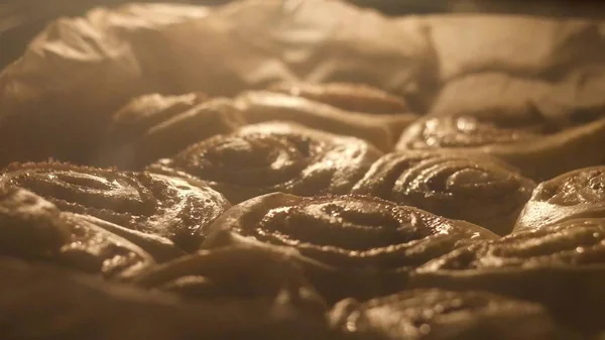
Question: What is the maximum extent of the cinnamon roll at (344, 239) (cm)? Return JSON.
Answer: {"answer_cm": 8.0}

